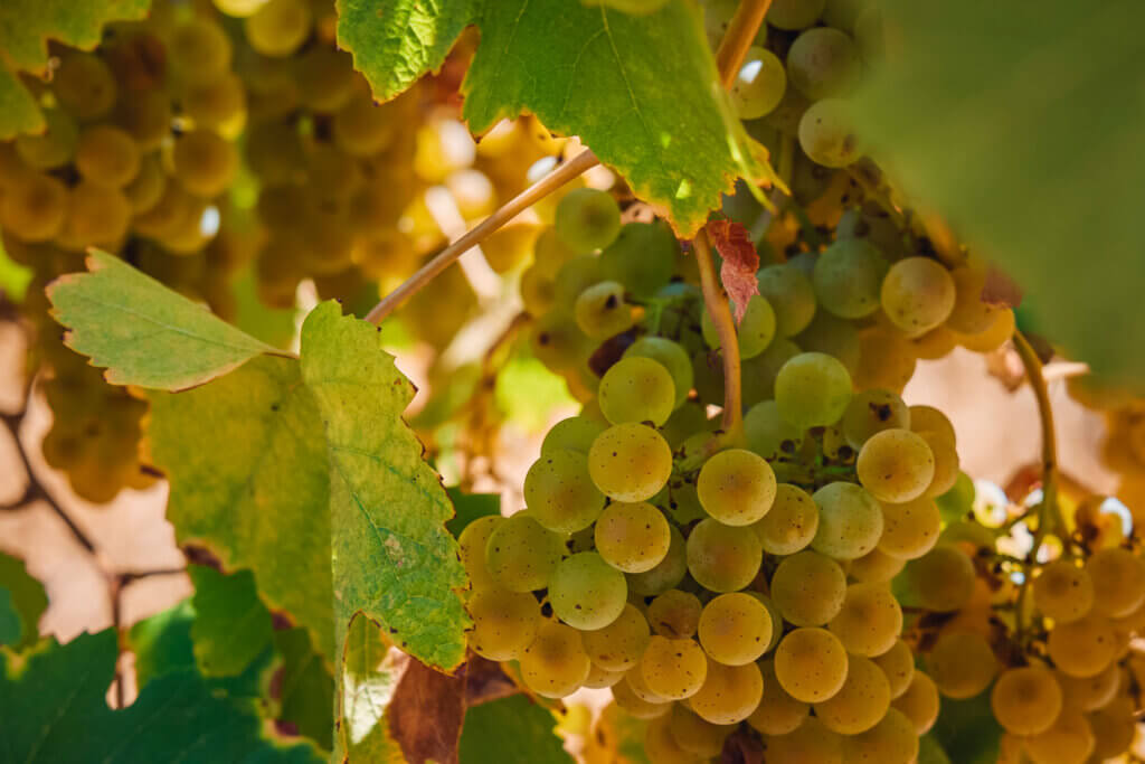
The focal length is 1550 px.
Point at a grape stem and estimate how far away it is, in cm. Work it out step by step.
Position in the image: (482, 232)
Opposite edges: (366, 319), (594, 153)
Apparent span = √((594 - 366)² + (319 - 153)²) = 282 px
Real span ≈ 5.4 cm
Depth = focal length · real span / apparent span = 1550 · 5.4 / 282 = 29.7 cm
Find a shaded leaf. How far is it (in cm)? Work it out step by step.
Position in the image: (144, 329)
Opposite edges: (48, 290), (273, 351)
Apparent span = √((273 - 48)² + (351 - 290)²) = 233 px
Real span ≈ 4.7 cm
Depth = focal length · real span / apparent span = 1550 · 4.7 / 233 = 31.3 cm
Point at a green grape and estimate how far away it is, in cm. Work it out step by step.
Position in the image: (630, 462)
Opposite edges: (588, 460), (671, 464)
Apparent span = √((671 - 588)² + (464 - 460)²) = 83 px
Real span ≈ 1.5 cm
Depth = focal length · real span / apparent span = 1550 · 1.5 / 83 = 28.0 cm
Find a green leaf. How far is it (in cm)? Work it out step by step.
Position in the image: (384, 493)
Opposite edges: (329, 301), (435, 666)
Apparent span = √((435 - 329)² + (666 - 301)²) = 380 px
Real span ≈ 6.9 cm
Depth = focal length · real span / apparent span = 1550 · 6.9 / 380 = 28.1 cm
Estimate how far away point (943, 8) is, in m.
0.19
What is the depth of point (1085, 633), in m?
0.34
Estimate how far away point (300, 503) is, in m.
0.34
